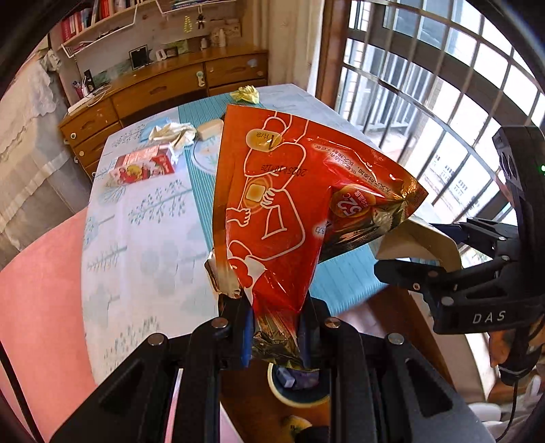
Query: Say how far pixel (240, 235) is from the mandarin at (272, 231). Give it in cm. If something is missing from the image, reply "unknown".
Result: unknown
Query: Locate an orange-red foil pouch with one point. If something is missing from the image, reply "unknown".
Result: (283, 204)
Query: distance camera pixel (257, 292)
Give it in cm.
Result: Approximately 9.0 cm.
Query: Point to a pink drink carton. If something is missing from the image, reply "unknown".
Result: unknown
Query: Depth to pixel (337, 111), please. Give it in cm.
Result: 97.3 cm.
